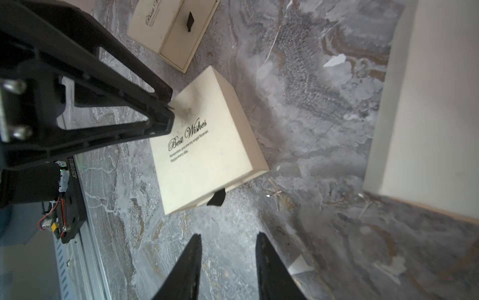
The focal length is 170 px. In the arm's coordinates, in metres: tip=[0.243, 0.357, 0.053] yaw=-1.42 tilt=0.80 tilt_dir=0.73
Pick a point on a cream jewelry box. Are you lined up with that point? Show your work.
Cream jewelry box: pixel (207, 145)
Spot straight below the gripper: (255, 227)
Gap right in the image ≈ -0.019 m
Gap up in the image ≈ 0.054 m
Image right, in the arm's axes = (cos(yaw), sin(yaw)) = (cos(-1.42), sin(-1.42)) = (0.150, -0.989)
Image up, in the arm's axes = (-sin(yaw), cos(yaw)) = (0.989, 0.150)
Move = gap right × image right + gap up × image up = -0.019 × (0.150, -0.989) + 0.054 × (0.989, 0.150) = (0.051, 0.027) m
Goal = tip + move = (0.243, 0.357) + (0.051, 0.027) = (0.294, 0.384) m
Distance to move = √(0.051² + 0.027²) = 0.058 m
Lined up (within 0.02 m)? 0.058 ≥ 0.02, so no
